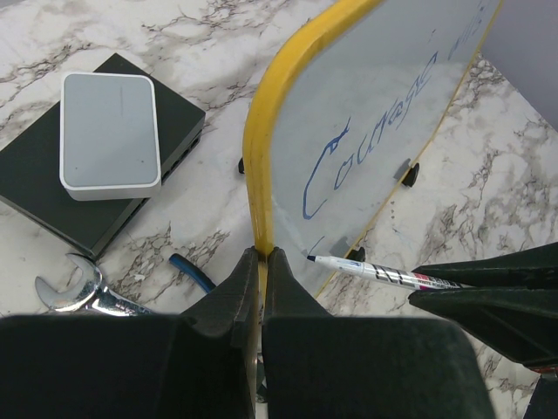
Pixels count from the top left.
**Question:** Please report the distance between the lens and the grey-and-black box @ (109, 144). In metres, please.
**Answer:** 0.264

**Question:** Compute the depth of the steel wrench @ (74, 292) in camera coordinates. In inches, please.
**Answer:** 11.1

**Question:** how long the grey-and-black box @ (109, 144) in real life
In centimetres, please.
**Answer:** 10.7

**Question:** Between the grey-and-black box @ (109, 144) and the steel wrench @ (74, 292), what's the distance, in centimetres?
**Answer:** 12.7

